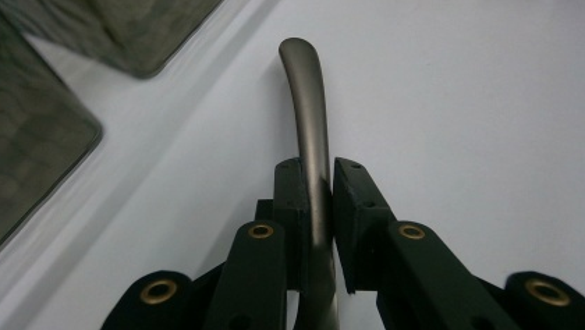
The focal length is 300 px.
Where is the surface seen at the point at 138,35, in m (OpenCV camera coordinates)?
(-0.073, -0.061, 0.141)

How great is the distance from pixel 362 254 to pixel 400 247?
0.043 feet

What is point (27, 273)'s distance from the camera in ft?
0.38

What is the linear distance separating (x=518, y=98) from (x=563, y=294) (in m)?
0.14

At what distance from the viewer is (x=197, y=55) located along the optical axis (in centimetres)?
17.0

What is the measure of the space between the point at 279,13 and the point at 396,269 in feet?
0.57

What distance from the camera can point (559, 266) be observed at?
0.12 m

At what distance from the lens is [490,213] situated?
13.1cm

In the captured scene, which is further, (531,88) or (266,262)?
(531,88)

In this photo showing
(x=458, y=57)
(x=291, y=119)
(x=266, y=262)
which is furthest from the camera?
(x=458, y=57)

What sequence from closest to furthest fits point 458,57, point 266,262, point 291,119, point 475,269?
1. point 266,262
2. point 475,269
3. point 291,119
4. point 458,57

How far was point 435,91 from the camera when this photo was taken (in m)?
0.16

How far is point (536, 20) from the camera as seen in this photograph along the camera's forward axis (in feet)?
0.62

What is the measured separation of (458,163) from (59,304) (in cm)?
17.7

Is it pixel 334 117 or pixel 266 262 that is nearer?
pixel 266 262

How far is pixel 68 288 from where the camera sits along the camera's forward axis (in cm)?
11.5

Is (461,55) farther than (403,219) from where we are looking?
Yes

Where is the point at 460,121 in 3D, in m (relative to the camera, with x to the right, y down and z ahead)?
(0.085, -0.022, 0.153)

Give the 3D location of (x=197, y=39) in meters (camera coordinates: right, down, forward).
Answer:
(-0.056, -0.073, 0.176)

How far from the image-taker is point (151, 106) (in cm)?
15.4

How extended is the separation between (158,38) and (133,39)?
0.01m

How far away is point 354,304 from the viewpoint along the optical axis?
113mm

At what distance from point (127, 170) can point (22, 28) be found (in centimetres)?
11.6
